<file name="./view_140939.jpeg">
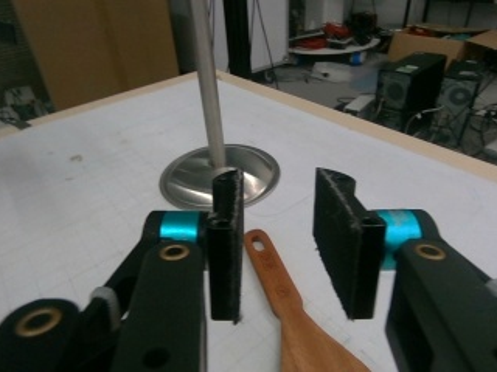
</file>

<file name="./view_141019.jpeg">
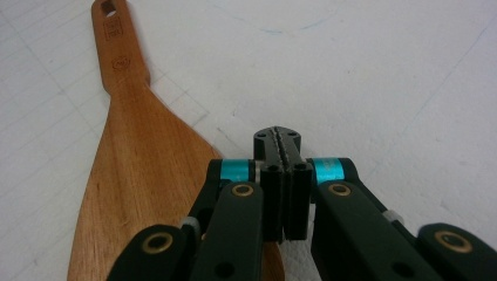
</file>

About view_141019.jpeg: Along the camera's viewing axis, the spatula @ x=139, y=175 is 11 centimetres out.
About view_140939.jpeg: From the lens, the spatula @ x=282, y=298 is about 26 centimetres away.
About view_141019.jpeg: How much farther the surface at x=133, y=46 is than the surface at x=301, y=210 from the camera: 7 centimetres.
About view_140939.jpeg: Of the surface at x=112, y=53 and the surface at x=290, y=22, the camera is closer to the surface at x=112, y=53.
